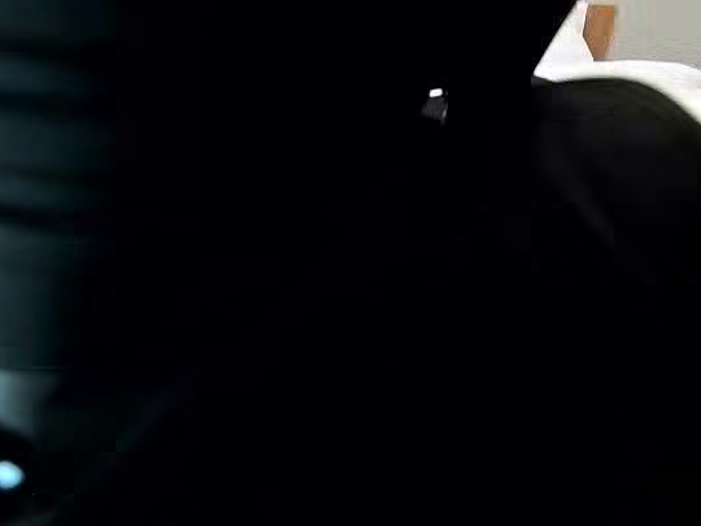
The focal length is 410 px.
Of point (91, 203) and point (16, 30), which sits deeper in the scene?
Answer: point (91, 203)
I'd like to know the distance between point (68, 66) and point (91, 203).
Answer: approx. 2.8 centimeters
what is distance between point (3, 3) and point (30, 81)
Answer: approx. 1.4 centimeters
From the camera, how far is point (30, 81)?
Answer: approx. 7.9 centimeters
what's the real distance point (33, 94) to point (16, 30)
Answer: approx. 1.3 centimeters
Depth of point (68, 66) from the viewer?
Answer: approx. 7.9 centimeters
Distance of point (33, 94) from the lens?
Answer: approx. 8.0 centimeters
